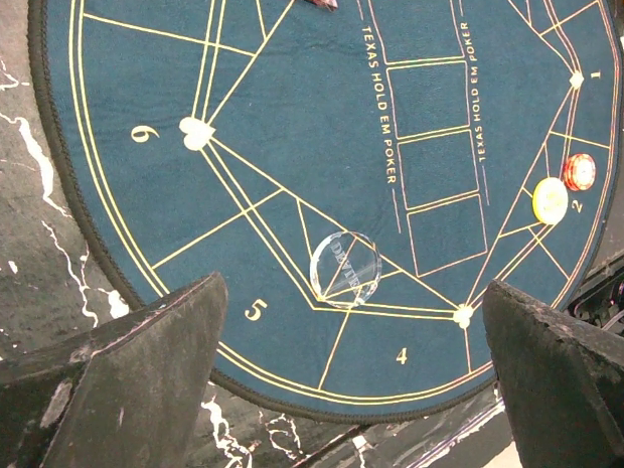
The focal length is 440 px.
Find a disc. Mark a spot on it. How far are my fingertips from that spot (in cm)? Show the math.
Where the fingertips would meet: at (350, 282), depth ≈ 14.9 cm
Disc: at (551, 198), depth ≈ 47.3 cm
Forward = object depth - fingertip depth = 47.3 - 14.9 = 32.4 cm
Right of the fingertips ≈ 21.3 cm
Down from the fingertips ≈ -5.3 cm
Straight-line distance = sqrt(forward^2 + right^2 + down^2) = sqrt(32.4^2 + 21.3^2 + (-5.3)^2) = 39.1 cm
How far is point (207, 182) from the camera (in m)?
0.309
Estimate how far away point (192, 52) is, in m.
0.298
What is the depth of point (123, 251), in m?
0.288
